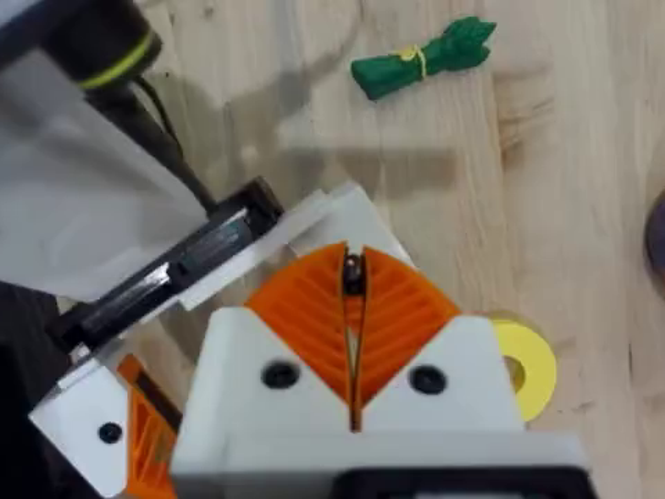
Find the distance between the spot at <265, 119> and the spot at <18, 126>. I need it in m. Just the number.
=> 0.274
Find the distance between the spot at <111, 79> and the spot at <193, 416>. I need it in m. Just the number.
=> 0.077
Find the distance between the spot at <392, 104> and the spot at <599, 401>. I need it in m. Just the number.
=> 0.302
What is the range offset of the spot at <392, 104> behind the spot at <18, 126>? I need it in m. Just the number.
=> 0.266
